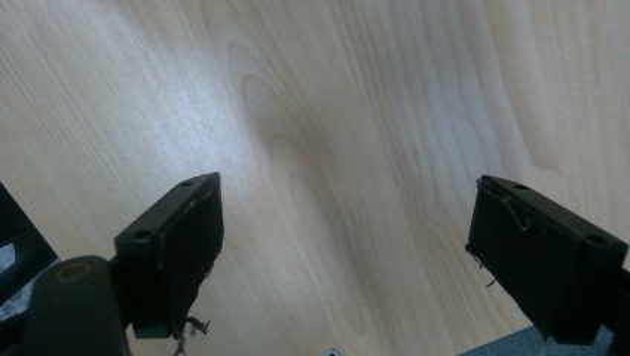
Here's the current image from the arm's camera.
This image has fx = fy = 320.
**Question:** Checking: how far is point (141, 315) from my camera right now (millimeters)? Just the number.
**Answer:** 67

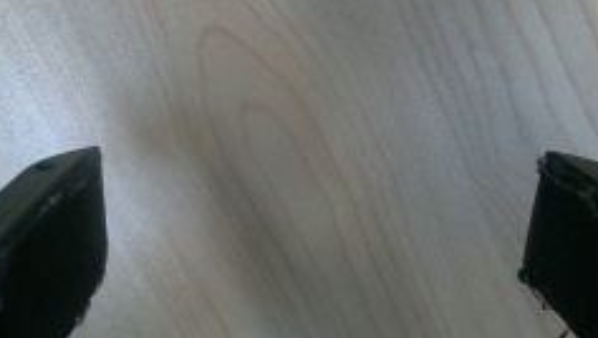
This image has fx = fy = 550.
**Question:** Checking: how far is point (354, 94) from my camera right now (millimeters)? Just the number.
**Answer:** 147

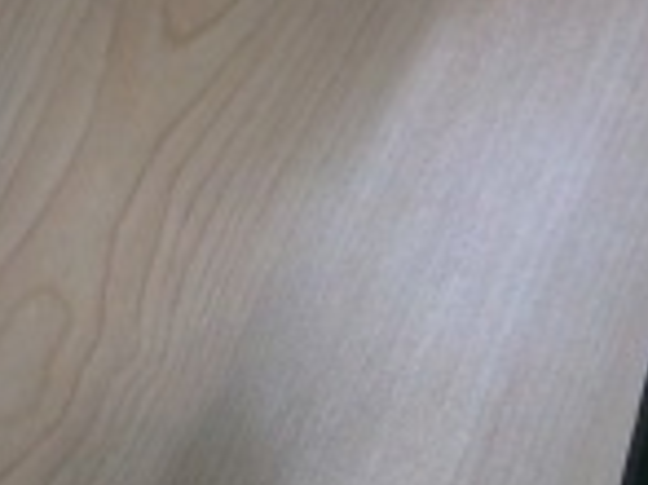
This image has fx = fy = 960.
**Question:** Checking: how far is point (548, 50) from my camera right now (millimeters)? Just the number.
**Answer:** 203

